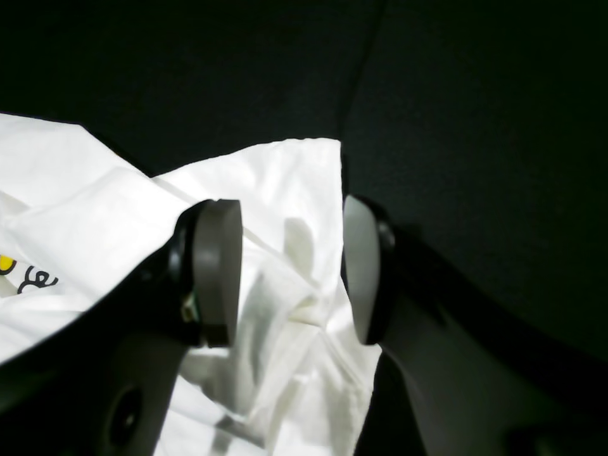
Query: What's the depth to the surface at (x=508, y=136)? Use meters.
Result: 0.261 m
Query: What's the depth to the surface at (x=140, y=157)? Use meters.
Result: 0.256 m
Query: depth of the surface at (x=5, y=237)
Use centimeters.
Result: 20.7 cm
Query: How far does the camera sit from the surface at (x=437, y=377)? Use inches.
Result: 2.7 in
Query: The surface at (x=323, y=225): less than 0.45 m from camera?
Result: yes
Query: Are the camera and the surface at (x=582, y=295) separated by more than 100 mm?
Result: yes
